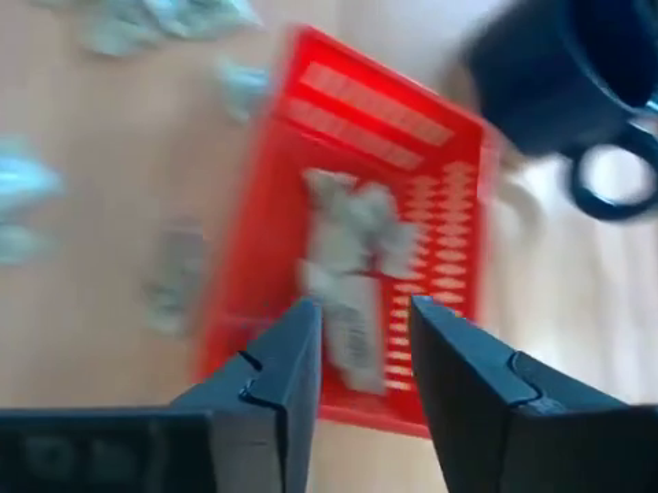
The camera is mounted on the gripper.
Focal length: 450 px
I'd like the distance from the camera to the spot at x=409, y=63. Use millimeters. 287 millimeters from the camera.
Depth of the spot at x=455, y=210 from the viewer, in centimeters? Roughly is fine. About 22 centimeters from the camera.
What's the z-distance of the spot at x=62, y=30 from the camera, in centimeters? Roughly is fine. I'd estimate 20 centimeters.
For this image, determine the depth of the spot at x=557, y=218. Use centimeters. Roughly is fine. Looks like 32 centimeters.
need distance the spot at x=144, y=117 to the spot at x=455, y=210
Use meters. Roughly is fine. Best guess: 0.15 meters.
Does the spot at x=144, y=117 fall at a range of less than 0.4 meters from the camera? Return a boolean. True
